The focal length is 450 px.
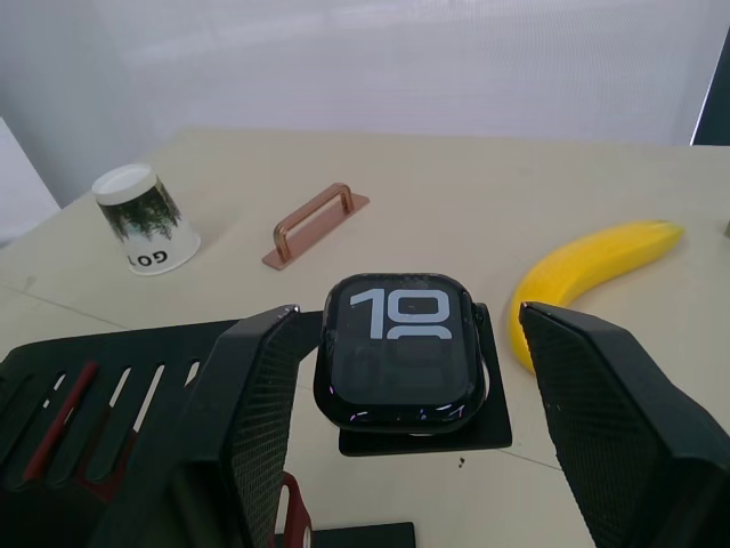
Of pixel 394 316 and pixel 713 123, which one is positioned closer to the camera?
pixel 394 316

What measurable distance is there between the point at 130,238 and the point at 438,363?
43.0cm

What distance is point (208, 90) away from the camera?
0.919 metres

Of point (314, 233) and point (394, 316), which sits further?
point (314, 233)

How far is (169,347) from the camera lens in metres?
0.124

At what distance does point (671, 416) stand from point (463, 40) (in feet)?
2.264

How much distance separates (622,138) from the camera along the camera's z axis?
2.099 feet

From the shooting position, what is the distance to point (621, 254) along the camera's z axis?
13.07 inches

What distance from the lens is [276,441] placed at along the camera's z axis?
0.280 ft

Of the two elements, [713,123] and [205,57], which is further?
[205,57]

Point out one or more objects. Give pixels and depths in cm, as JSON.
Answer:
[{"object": "paper cup", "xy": [145, 218], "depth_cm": 43.5}]

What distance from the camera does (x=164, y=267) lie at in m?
0.462

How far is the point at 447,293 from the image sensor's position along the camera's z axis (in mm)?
106

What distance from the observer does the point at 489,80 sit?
66.5 cm

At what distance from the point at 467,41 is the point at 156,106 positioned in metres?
0.728

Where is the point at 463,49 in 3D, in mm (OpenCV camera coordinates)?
(140, -326, 653)

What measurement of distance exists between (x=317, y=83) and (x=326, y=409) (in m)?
0.794

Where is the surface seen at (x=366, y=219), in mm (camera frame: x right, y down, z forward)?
(0, -56, 468)
